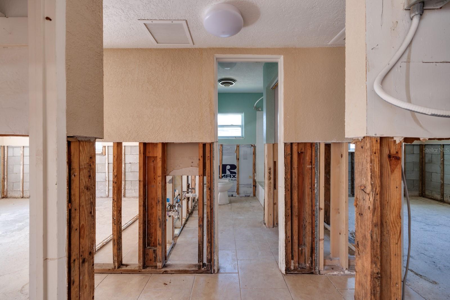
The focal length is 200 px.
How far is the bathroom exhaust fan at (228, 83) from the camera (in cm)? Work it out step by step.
Endpoints: (217, 81), (236, 81)
Actual size ≈ 41.4 cm
Size in pixels = 236 − 217 = 19 px
Depth = focal length × actual size / size in pixels = 200 × 41.4 / 19 = 435.8 cm
